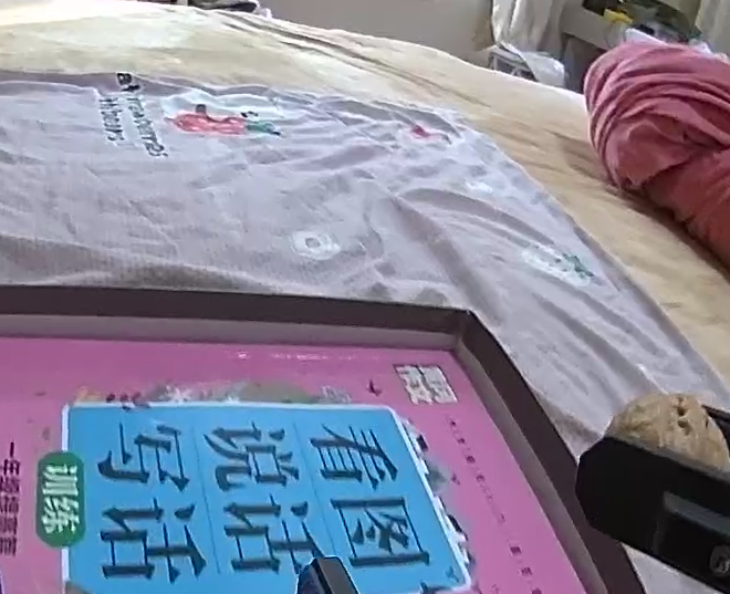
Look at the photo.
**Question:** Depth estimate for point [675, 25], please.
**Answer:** 2905 millimeters

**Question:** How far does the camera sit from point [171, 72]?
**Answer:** 888 millimeters

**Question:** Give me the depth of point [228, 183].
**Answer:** 527 millimeters

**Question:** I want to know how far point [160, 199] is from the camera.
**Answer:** 470 millimeters

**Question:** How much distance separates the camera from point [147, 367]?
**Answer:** 330 millimeters

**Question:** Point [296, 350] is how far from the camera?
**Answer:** 378 millimeters

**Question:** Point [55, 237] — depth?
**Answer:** 401 millimeters

